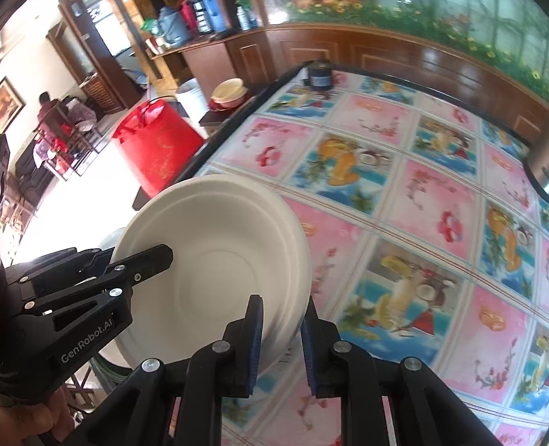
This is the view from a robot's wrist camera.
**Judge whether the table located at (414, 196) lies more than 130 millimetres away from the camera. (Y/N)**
Y

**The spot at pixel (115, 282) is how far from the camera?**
Relative to the camera, the spot at pixel (115, 282) sits at a depth of 10.7 centimetres.

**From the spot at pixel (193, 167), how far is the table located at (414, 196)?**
The estimated distance from the table located at (414, 196) to the spot at pixel (193, 167) is 35.5 centimetres.

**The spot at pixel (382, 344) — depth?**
The spot at pixel (382, 344) is at a depth of 19.9 centimetres.

